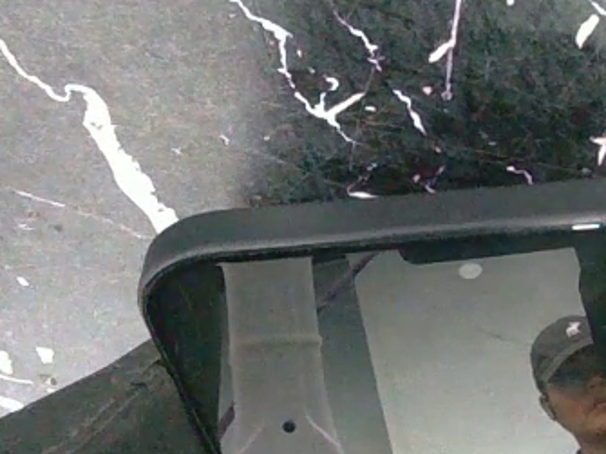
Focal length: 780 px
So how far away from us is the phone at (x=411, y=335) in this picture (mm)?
111 millimeters

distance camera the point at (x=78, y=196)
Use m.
0.150 meters

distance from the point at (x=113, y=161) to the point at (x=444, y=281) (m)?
0.067 meters

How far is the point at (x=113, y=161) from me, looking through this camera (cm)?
14.2 centimeters

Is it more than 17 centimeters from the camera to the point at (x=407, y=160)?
no

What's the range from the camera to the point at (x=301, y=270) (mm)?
104 millimeters

